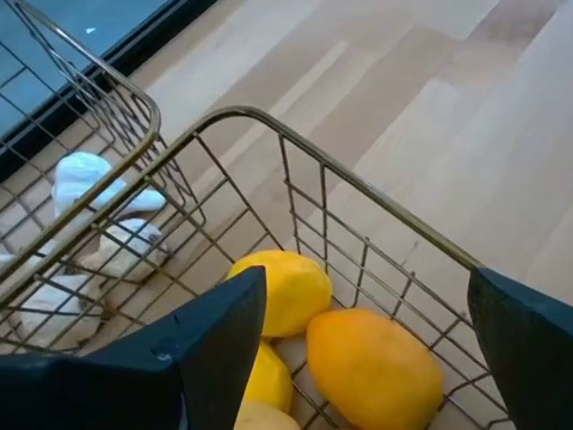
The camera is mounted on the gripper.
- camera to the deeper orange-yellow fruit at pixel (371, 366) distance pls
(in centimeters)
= 18.8
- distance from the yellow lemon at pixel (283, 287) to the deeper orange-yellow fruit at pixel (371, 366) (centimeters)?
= 6.1
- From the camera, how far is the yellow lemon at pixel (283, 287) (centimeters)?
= 21.2
